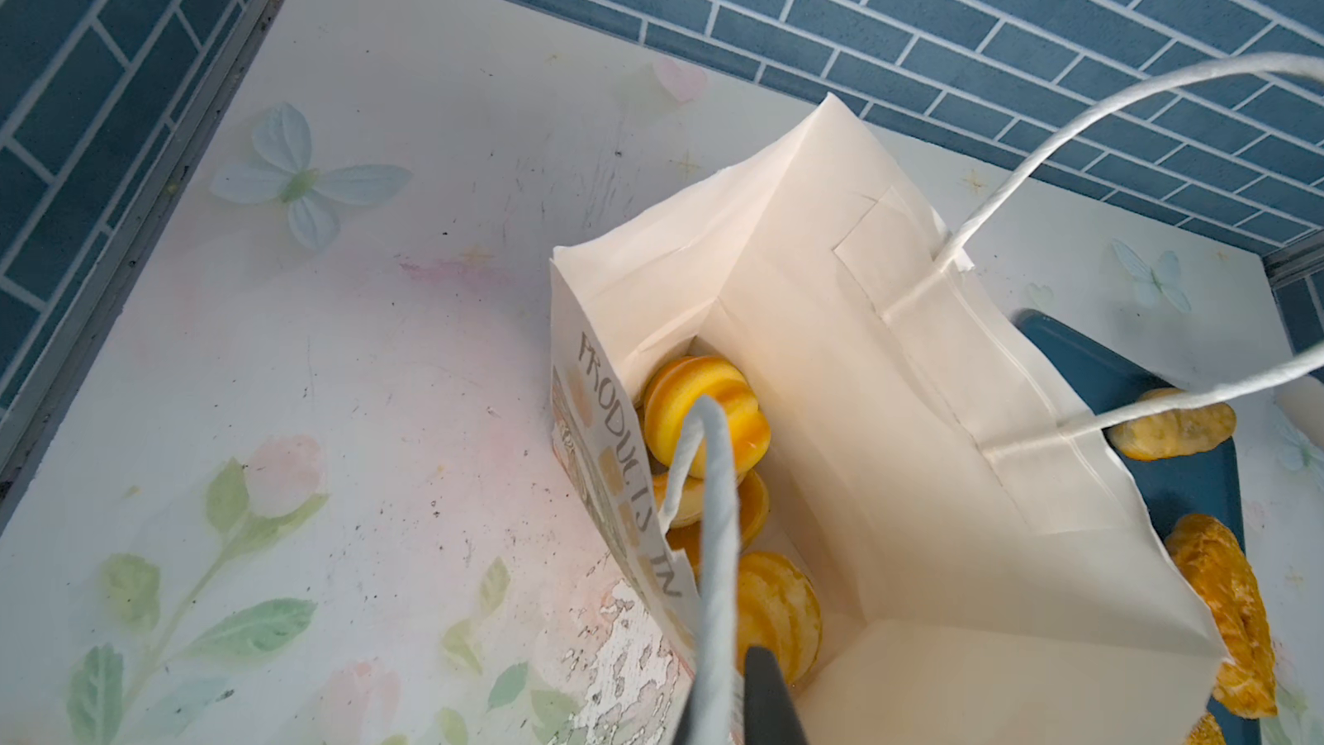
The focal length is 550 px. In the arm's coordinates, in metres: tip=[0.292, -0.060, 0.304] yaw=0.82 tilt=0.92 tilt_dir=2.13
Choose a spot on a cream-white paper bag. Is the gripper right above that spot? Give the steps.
Cream-white paper bag: pixel (1016, 670)
Where the gripper would land: (578, 630)
Gap right in the image ≈ 0.147 m
Gap up in the image ≈ -0.012 m
Image right, in the arm's axes = (cos(yaw), sin(yaw)) = (cos(0.82), sin(0.82)) = (0.682, 0.731)
Image up, in the arm's axes = (-sin(yaw), cos(yaw)) = (-0.731, 0.682)
Move = gap right × image right + gap up × image up = 0.147 × (0.682, 0.731) + (-0.012) × (-0.731, 0.682) = (0.109, 0.099) m
Goal = tip + move = (0.292, -0.060) + (0.109, 0.099) = (0.401, 0.039) m
Distance to move = √(0.109² + 0.099²) = 0.147 m
Lined up (within 0.02 m)? 0.147 ≥ 0.02, so no
